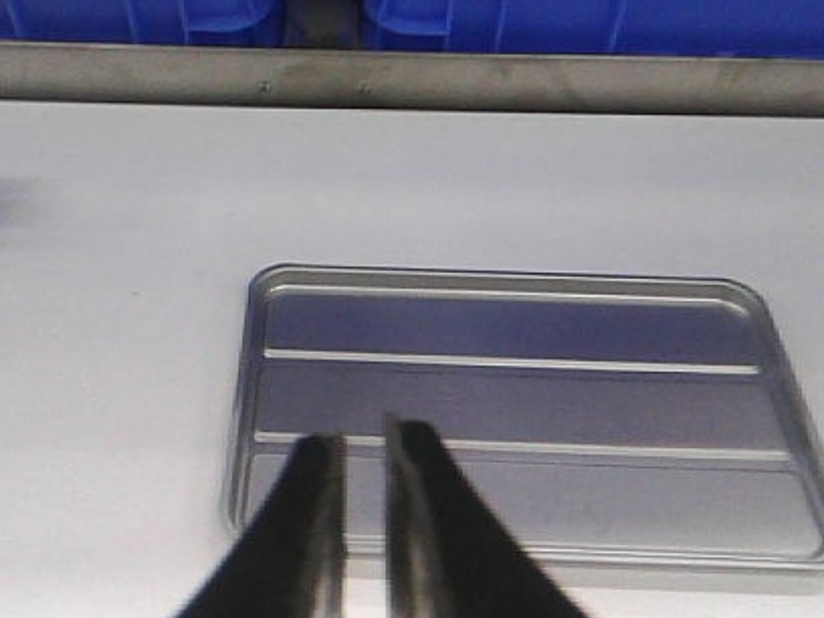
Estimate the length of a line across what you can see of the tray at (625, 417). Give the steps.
Physical span ≈ 23.5 cm
Opposite edges: (237, 408), (811, 428)
Span in pixels = √((811 − 237)² + (428 − 408)²) = 574 px
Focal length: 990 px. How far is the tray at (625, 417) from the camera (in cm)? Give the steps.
Depth = focal length × physical span / span in pixels = 990 × 23.5 / 574 = 40.5 cm
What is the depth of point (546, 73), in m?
0.566
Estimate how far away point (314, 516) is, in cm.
9.1
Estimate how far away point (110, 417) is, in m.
0.413
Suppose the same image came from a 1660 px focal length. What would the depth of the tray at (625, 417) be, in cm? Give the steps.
Depth = focal length × physical span / span in pixels = 1660 × 23.5 / 574 = 68.0 cm
